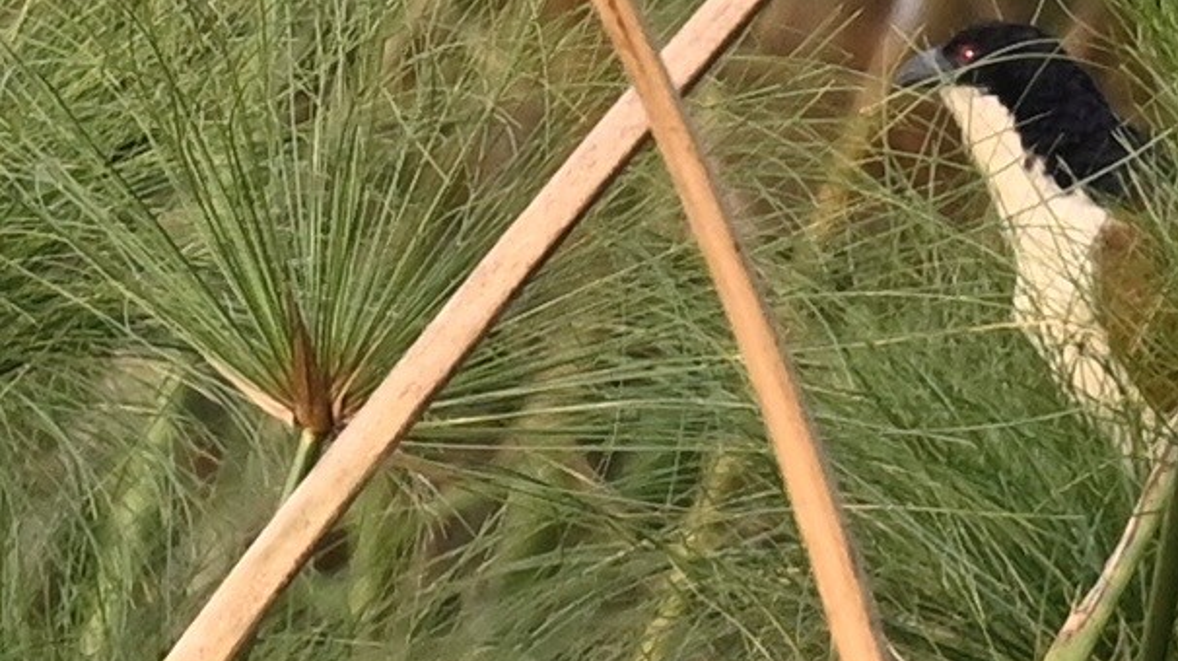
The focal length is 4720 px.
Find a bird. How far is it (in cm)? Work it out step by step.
Location: (1070, 220)
Edges: (984, 22), (1159, 434)
Size in the image = sqrt((1159 - 984)^2 + (434 - 22)^2) = 448 px
Real size ≈ 24.4 cm
Distance = focal length * real size / size in the image = 4720 * 24.4 / 448 = 257.1 cm
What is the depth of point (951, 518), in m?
2.262
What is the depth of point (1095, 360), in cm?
234.2
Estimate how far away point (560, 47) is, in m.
2.193
